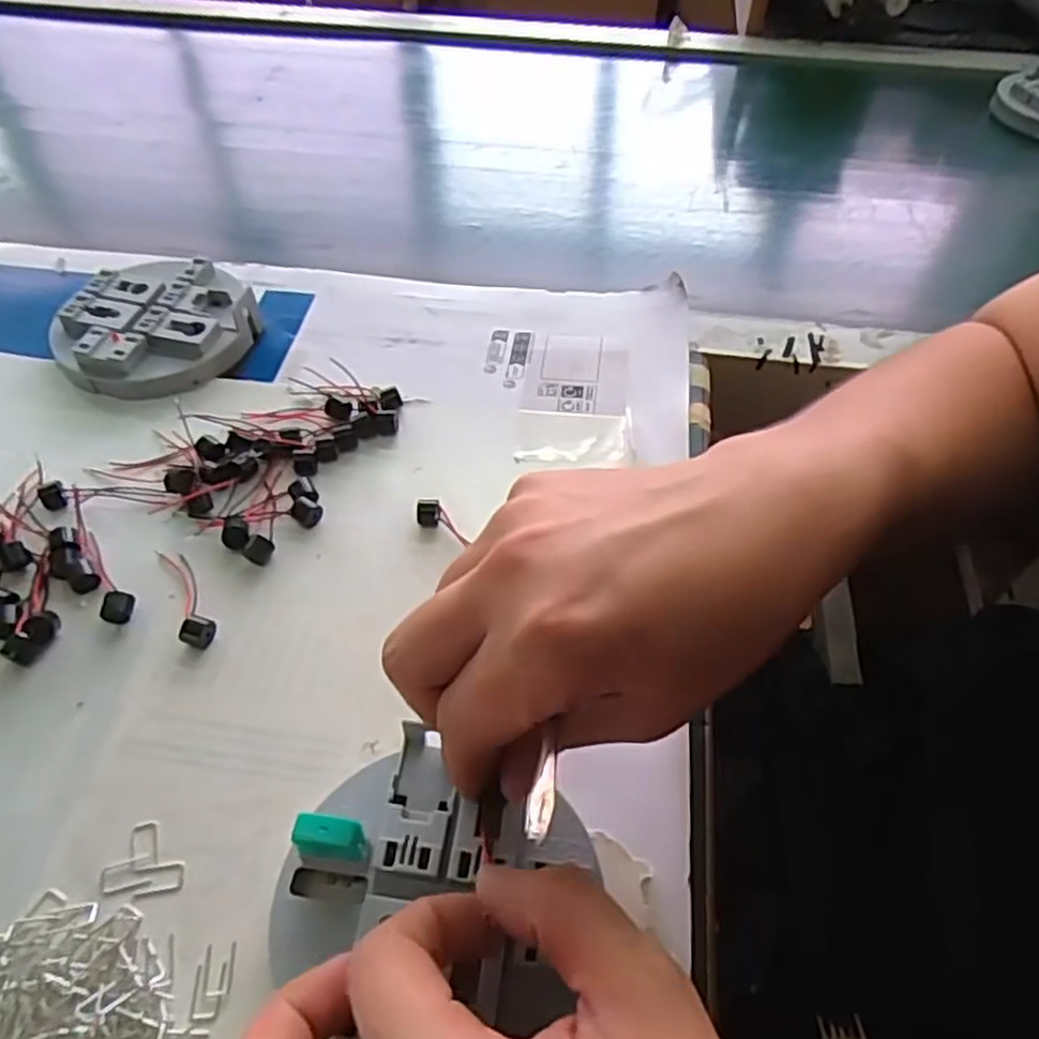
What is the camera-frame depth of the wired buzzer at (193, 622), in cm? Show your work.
Edge pixels: (176, 553), (202, 650)
Real span across the line of sight ≈ 4.2 cm
Apparent span = √((202 - 176)² + (650 - 553)²) = 100 px
Focal length ≈ 760 px
Depth = focal length × real span / apparent span = 760 × 4.2 / 100 = 31.9 cm
